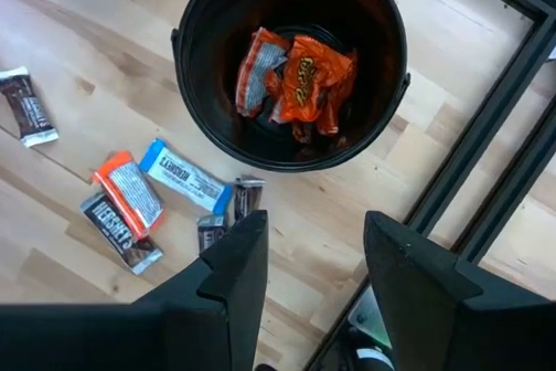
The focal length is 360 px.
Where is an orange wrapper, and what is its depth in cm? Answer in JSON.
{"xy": [118, 176], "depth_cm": 34.2}
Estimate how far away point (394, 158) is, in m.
0.345
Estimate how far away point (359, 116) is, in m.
0.295
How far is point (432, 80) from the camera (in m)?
0.338
